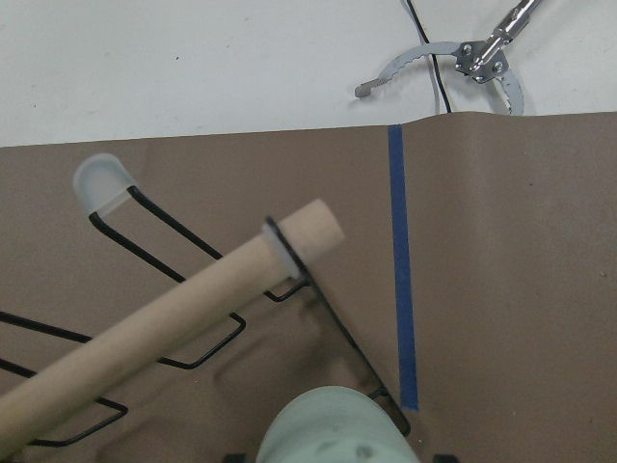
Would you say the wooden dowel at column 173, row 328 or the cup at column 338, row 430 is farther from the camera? I'd go with the cup.
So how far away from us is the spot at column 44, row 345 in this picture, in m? About 0.308 m from the camera.
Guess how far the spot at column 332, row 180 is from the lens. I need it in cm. It's about 32.3 cm away.
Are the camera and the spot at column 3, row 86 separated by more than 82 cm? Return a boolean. false
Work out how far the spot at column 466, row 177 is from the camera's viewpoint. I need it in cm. It's about 30.8 cm away.
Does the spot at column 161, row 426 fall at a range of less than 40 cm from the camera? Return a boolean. true
